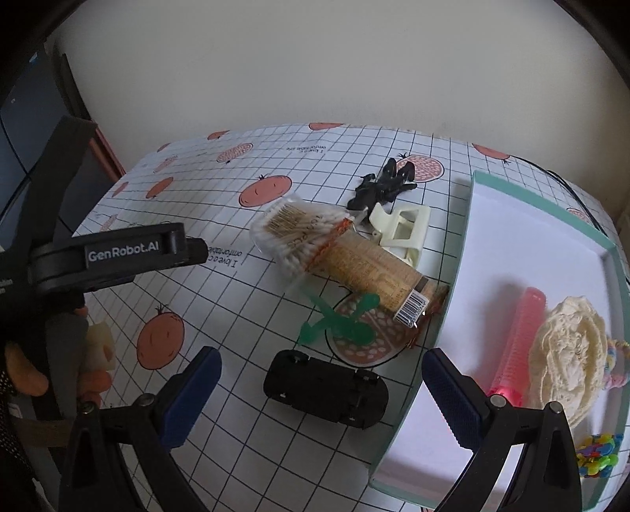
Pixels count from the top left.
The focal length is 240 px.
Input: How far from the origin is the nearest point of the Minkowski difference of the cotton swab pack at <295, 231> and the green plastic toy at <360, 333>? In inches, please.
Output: 0.9
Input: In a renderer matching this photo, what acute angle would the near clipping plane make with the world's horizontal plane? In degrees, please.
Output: 40
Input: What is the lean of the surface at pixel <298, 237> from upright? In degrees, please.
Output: 78
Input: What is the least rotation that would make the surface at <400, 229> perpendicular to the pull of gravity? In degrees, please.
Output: 11
